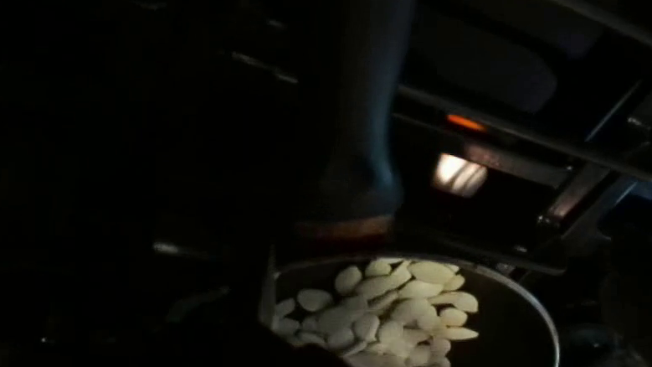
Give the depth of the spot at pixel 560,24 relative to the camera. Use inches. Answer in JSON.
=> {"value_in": 10.4}
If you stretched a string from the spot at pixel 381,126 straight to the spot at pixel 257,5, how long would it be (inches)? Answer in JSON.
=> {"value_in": 3.1}
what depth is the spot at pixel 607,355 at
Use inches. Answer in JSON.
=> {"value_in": 13.8}
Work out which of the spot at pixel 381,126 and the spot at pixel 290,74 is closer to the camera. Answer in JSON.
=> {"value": "spot at pixel 381,126"}
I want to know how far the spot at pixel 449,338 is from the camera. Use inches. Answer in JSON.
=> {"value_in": 12.2}
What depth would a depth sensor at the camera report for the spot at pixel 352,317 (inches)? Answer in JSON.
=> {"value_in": 11.3}
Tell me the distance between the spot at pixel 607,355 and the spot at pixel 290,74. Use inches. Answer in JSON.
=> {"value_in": 9.8}
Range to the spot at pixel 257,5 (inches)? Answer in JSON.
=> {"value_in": 8.6}
